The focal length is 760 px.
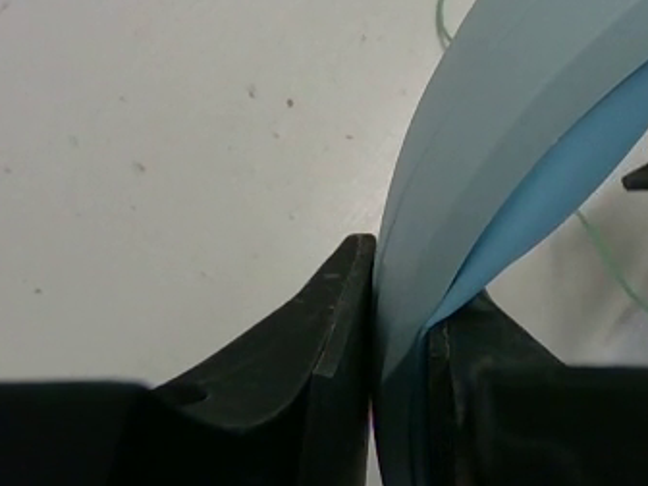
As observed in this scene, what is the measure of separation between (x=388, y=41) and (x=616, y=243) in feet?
0.708

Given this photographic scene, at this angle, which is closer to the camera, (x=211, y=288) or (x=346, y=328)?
(x=346, y=328)

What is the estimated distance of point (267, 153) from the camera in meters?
0.517

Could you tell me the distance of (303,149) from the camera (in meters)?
0.518

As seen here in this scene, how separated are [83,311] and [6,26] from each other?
0.200 meters

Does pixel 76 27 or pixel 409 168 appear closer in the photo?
pixel 409 168

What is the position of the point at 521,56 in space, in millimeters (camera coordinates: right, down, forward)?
(24, -23, 88)

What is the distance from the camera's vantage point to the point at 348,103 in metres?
0.521

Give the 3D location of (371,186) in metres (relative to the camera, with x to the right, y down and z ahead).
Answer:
(0.033, -0.039, 0.515)

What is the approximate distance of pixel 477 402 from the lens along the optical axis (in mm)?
34

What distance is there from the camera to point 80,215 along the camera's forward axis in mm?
513

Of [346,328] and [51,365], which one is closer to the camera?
[346,328]

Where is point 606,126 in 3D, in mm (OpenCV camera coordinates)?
(37, -15, 94)

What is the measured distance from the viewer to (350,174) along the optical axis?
516mm

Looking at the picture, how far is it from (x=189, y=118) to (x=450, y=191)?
44.4cm

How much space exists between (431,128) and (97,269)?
437 mm

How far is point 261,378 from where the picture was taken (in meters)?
0.082

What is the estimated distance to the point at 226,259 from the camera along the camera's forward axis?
20.07 inches

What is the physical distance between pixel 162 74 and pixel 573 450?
0.520m

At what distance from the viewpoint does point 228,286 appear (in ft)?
1.667
